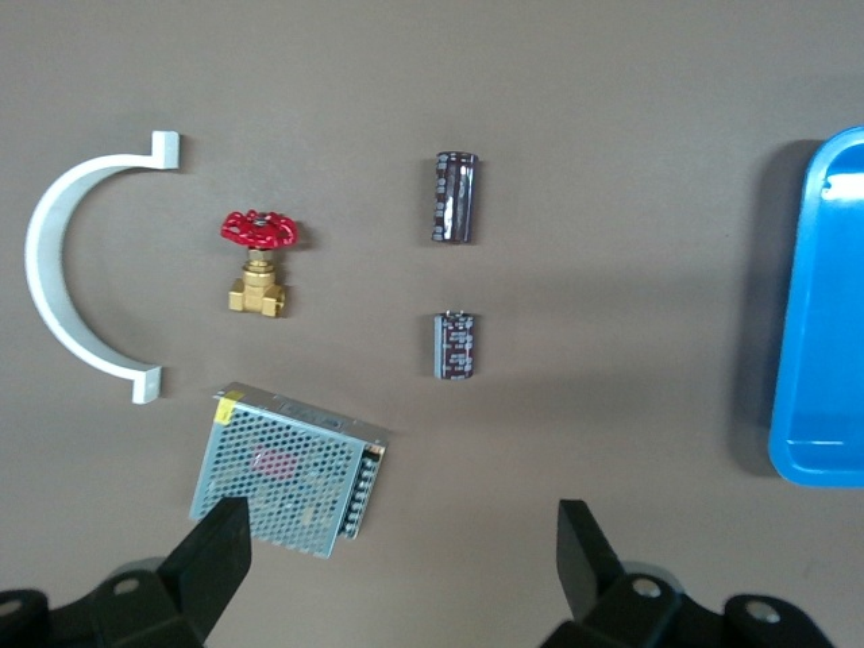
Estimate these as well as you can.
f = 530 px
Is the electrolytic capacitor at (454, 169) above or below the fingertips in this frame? above
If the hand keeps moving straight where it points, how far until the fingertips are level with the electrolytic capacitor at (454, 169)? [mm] 208
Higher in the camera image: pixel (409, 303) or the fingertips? pixel (409, 303)
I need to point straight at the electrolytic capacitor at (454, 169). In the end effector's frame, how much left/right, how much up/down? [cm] 2.2 right / 15.4 up
